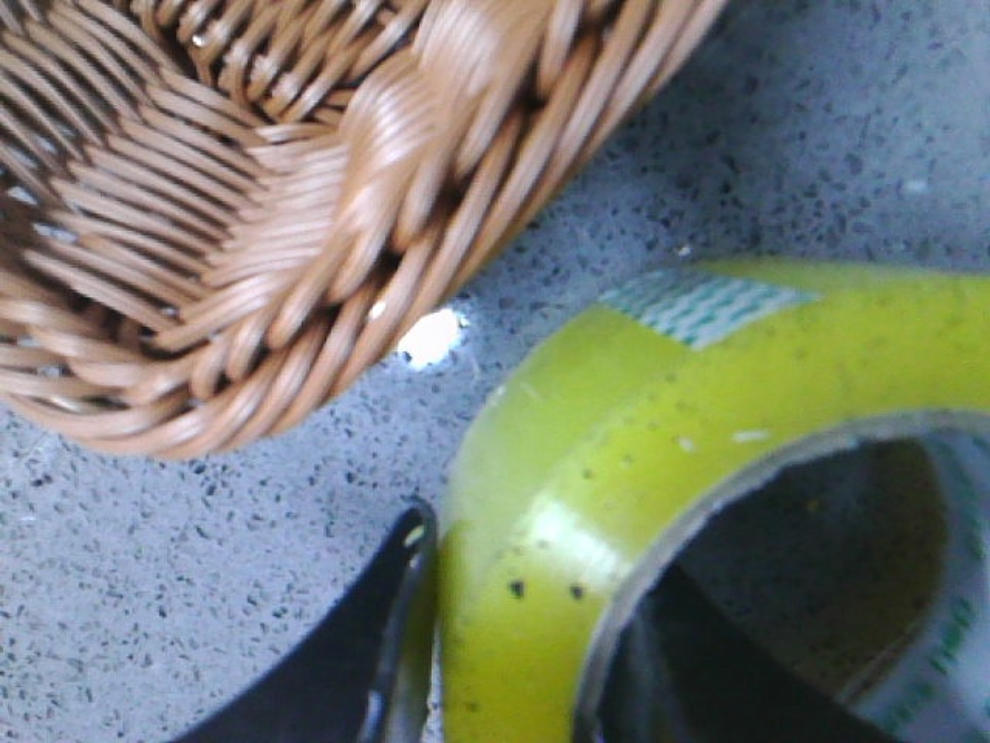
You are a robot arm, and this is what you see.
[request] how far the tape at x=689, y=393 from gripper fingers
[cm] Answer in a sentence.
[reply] The tape at x=689, y=393 is located 5.3 cm from the end effector's fingertips.
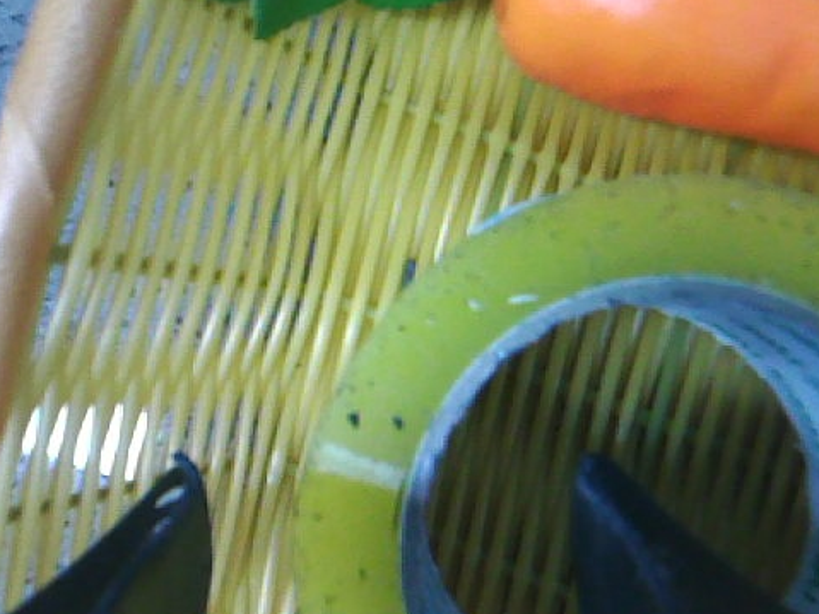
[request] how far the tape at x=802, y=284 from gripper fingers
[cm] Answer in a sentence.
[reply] The tape at x=802, y=284 is located 7.1 cm from the end effector's fingertips.
